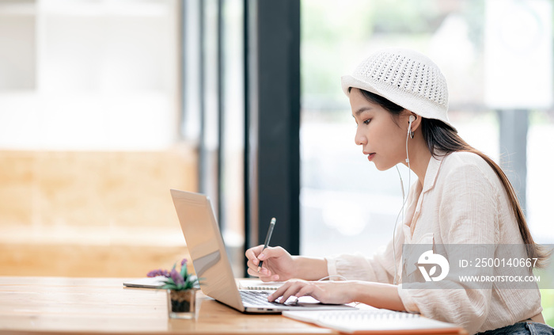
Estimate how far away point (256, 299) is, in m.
2.558
